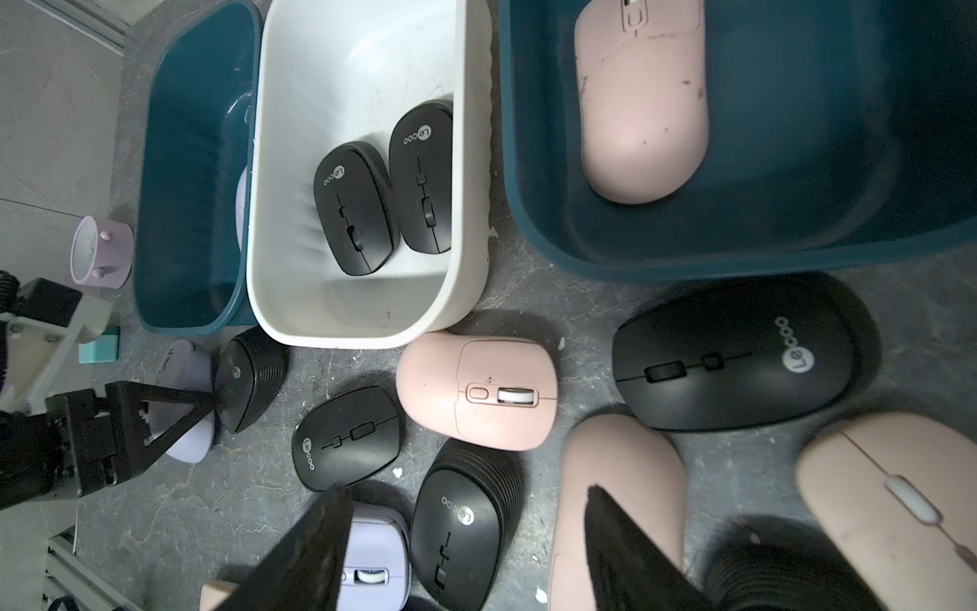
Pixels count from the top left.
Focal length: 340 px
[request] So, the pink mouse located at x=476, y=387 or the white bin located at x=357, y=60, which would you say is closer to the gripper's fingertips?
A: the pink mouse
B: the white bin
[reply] A
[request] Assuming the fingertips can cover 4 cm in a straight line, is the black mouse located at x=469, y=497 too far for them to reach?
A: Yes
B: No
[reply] A
